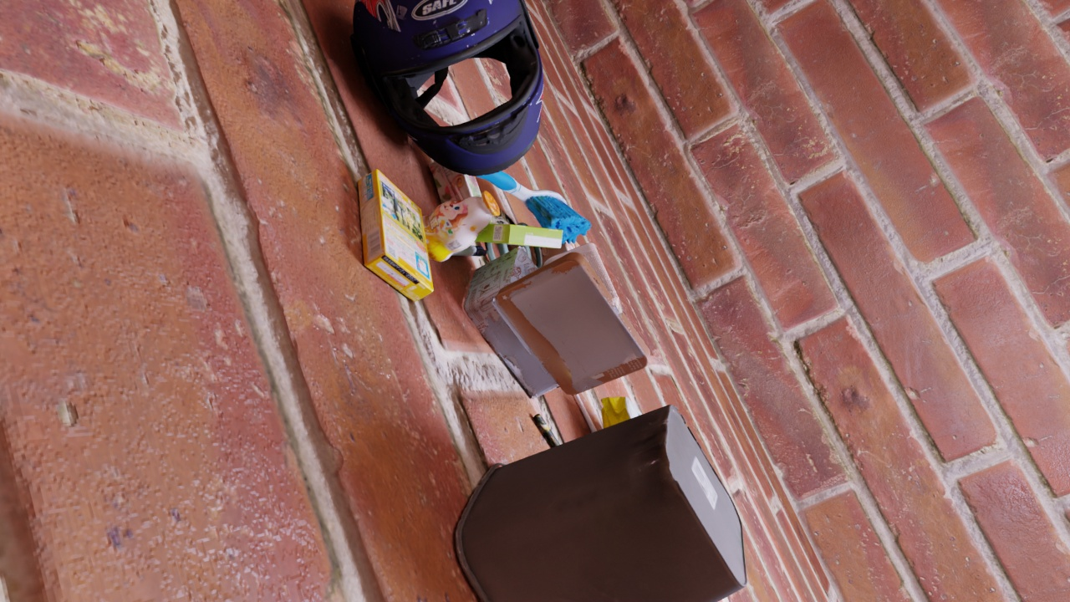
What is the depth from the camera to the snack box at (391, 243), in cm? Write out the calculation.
Edge pixels: (383, 173), (399, 292)
Real size across the view ≈ 13.7 cm
Apparent size = sqrt((399 - 383)^2 + (292 - 173)^2) = 120 px
Focal length ≈ 770 px
Depth = focal length * real size / apparent size = 770 * 13.7 / 120 = 87.9 cm
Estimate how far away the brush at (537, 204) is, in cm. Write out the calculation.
Edge pixels: (500, 171), (582, 235)
Real size across the view ≈ 16.5 cm
Apparent size = sqrt((582 - 500)^2 + (235 - 171)^2) = 104 px
Depth = focal length * real size / apparent size = 770 * 16.5 / 104 = 122.2 cm
